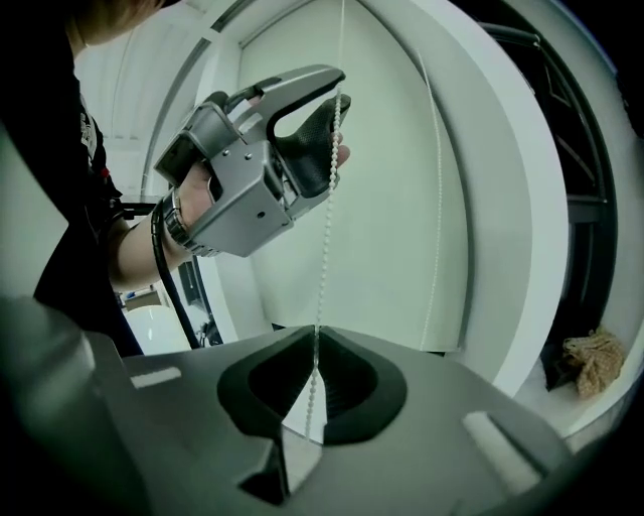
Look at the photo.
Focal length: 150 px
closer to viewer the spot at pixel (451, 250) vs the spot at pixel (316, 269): spot at pixel (451, 250)
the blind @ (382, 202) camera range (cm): 34.2
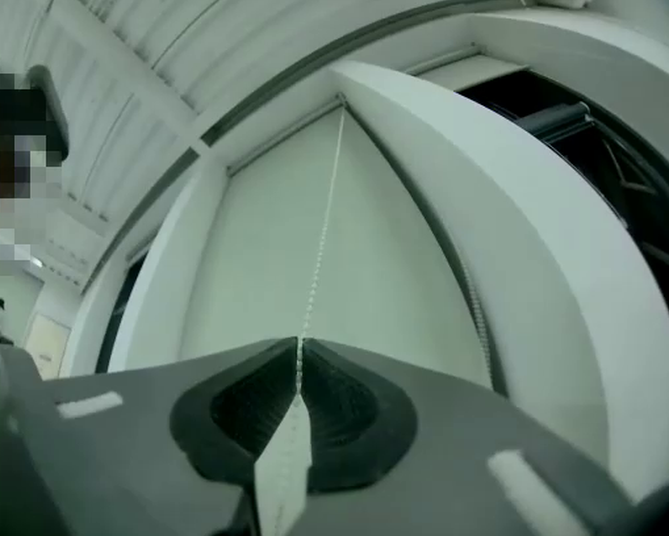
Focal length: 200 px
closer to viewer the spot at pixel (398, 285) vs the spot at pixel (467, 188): spot at pixel (467, 188)
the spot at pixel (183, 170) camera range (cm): 98.8
